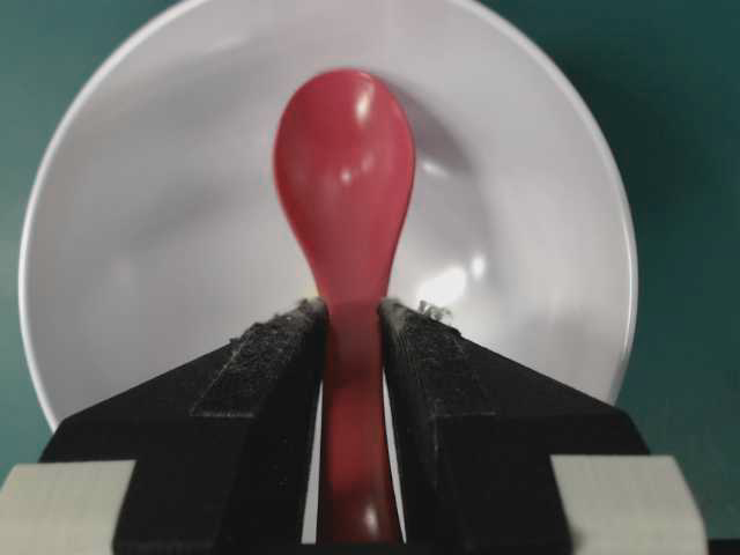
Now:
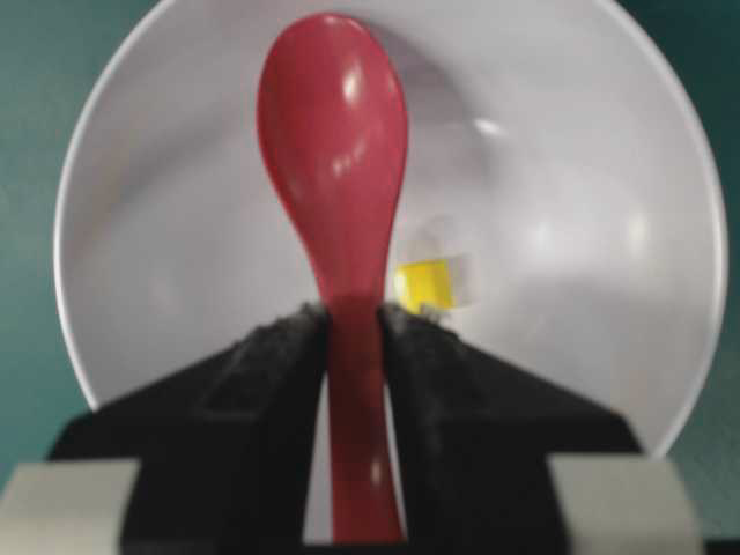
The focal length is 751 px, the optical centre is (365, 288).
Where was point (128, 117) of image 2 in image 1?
[109, 110]
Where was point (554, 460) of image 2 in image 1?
on the gripper
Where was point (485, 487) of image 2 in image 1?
on the gripper
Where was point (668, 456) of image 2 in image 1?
hidden
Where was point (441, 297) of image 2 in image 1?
hidden
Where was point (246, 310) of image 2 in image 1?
[201, 316]
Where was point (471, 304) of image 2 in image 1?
hidden
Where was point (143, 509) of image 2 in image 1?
on the gripper
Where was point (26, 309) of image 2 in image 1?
out of view
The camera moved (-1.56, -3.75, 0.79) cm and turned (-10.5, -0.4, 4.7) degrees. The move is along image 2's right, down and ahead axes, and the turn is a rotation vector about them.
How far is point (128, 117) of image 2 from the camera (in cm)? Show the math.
Same point in image 1: (109, 110)
Lens distortion: small
With the camera's turn undone = (109, 110) rotated by (10.5, 0.4, -4.7) degrees = (79, -20)
Parallax in y = -20 - 117 = -137 px
Pixels from centre = -20 - 288 = -308 px
Depth = (focal length × move down - pixels from centre × move ahead) / parallax = (751 × (-3.75) - (-308) × 0.79) / (-137) = (-2816.25 - (-243.32)) / (-137) = -2572.93 / (-137) = 18.8 cm
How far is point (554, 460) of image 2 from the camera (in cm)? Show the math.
Same point in image 1: it moves with the camera, so can't triangulate
Depth by eye ≈ 7.8 cm
